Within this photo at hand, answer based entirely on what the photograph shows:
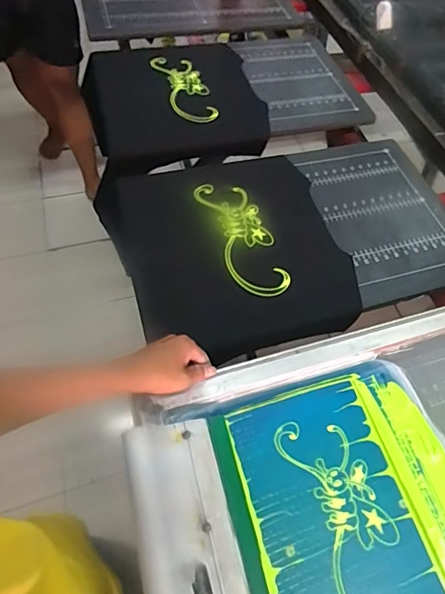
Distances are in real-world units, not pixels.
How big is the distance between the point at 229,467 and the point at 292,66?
38.15 inches

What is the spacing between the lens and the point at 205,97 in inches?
40.58

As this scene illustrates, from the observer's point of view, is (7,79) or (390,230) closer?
(390,230)

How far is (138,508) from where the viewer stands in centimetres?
51.5

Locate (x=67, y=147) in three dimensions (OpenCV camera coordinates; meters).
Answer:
(-0.615, -0.648, 2.033)

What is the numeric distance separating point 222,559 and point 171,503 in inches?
3.14

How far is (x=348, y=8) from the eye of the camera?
128.1 cm

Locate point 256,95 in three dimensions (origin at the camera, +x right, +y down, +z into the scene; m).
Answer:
(0.093, -0.473, 1.026)

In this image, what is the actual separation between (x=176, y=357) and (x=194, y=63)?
810 mm

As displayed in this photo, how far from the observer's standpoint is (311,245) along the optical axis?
0.776 meters

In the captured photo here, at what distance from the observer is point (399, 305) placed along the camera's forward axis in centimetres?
71.6

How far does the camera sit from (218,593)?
0.488 meters

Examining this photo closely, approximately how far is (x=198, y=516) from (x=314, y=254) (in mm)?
436

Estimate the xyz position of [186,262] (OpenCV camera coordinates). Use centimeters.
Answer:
(-4.7, -6.4, 78.2)

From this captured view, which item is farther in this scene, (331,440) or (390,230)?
(390,230)

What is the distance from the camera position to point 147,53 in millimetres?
1087

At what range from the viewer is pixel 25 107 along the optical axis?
218.4 cm

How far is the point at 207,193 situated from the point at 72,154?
4.596ft

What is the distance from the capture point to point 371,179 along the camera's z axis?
879mm

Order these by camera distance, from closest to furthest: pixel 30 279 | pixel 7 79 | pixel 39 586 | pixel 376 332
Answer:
pixel 39 586, pixel 376 332, pixel 30 279, pixel 7 79

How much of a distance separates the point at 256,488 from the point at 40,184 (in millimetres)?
1717

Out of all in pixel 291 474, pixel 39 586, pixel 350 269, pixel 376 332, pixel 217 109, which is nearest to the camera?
pixel 39 586

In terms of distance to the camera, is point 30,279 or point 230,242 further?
point 30,279
